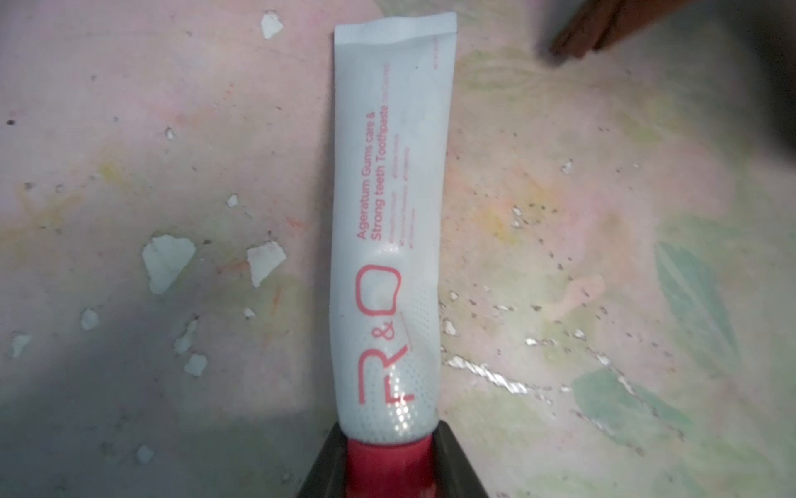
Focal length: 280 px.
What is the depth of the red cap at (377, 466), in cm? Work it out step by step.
True size ≈ 2.4 cm
Edges: (346, 466), (433, 466)
Size in pixels = 433 - 346 = 87 px
Depth = focal length * true size / size in pixels = 280 * 2.4 / 87 = 7.7 cm
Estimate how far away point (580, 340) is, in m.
0.11
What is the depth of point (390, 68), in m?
0.11
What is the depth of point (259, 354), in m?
0.10
